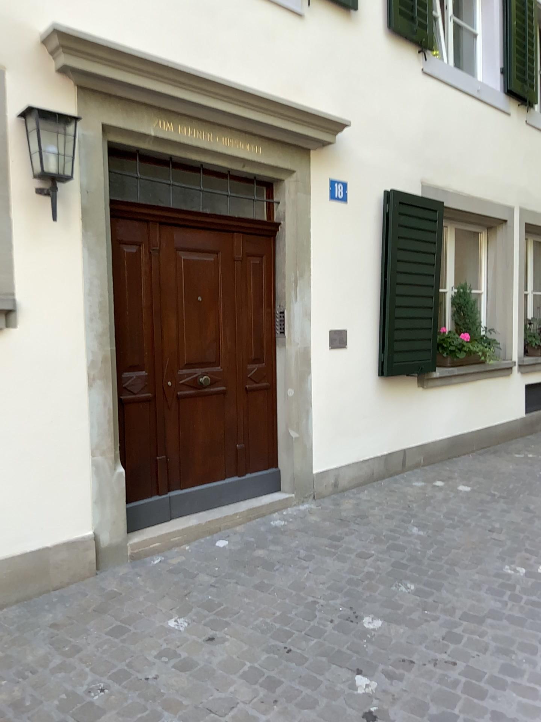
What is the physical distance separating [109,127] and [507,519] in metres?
3.52

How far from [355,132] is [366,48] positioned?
0.80m

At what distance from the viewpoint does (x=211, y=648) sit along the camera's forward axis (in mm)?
2578

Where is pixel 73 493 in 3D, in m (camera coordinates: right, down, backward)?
(-1.06, 0.72, -3.21)

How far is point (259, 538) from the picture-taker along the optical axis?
3736 mm

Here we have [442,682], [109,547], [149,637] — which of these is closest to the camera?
[442,682]

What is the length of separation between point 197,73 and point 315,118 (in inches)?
39.2

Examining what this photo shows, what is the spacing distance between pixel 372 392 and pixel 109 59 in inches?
122

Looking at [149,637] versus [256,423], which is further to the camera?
[256,423]

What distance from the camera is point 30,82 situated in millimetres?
2998

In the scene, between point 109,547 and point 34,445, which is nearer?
point 34,445

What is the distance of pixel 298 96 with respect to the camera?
419cm

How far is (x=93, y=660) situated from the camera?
2.49m

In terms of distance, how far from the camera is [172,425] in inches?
152

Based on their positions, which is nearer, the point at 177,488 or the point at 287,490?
the point at 177,488

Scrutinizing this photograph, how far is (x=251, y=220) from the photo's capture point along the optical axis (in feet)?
13.8

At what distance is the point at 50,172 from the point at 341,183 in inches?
91.7

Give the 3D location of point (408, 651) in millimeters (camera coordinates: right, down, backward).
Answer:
(587, 1253, -2572)

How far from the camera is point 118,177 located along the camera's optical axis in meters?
3.44

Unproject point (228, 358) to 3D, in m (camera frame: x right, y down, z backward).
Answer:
(-0.30, 0.00, -4.17)

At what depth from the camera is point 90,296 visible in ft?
10.7

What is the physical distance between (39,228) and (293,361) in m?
2.05

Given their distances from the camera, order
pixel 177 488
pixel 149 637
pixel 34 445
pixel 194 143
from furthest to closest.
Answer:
pixel 177 488
pixel 194 143
pixel 34 445
pixel 149 637
